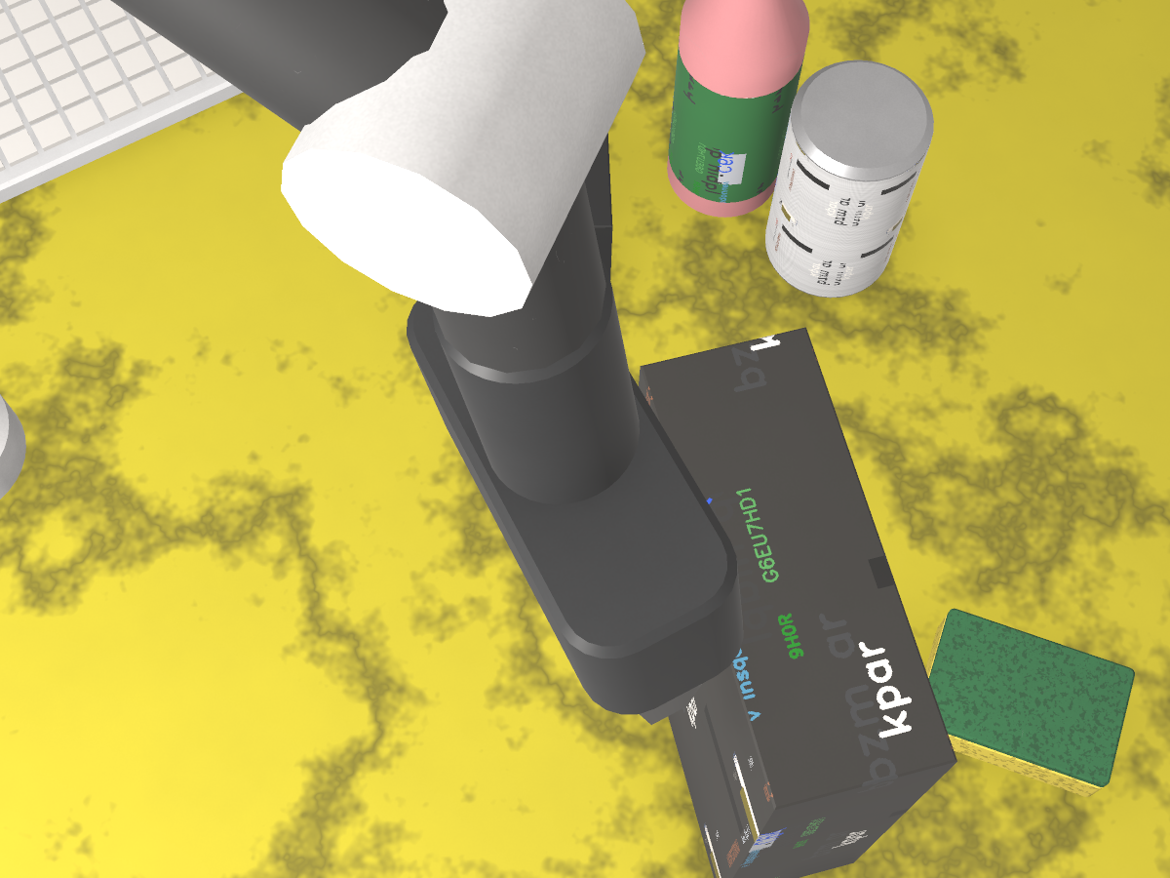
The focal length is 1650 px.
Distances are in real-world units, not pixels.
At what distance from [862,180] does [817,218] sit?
43 millimetres

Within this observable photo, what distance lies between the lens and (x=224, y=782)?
0.760 m

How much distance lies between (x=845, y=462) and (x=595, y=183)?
0.859 feet

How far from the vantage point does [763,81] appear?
0.767 m

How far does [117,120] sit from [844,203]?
1.291ft

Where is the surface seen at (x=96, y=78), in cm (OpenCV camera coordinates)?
(-26.4, -19.4, 89.0)

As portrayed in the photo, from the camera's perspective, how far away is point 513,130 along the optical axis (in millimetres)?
303

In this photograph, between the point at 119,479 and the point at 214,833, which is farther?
the point at 119,479

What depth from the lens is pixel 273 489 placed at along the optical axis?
0.817m

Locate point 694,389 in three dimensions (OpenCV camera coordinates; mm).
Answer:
(40, -18, 594)

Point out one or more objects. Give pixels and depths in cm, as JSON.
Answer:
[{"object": "box", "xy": [814, 624], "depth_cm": 56.0}, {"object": "sponge", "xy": [1029, 701], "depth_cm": 74.6}]

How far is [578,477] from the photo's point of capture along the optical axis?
43.7 centimetres

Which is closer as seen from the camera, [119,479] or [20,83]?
[119,479]

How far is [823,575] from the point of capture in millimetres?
567

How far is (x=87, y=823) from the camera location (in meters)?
0.753

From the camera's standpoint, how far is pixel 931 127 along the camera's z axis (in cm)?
76.0

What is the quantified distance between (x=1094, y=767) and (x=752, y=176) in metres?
0.333

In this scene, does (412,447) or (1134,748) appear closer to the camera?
(1134,748)
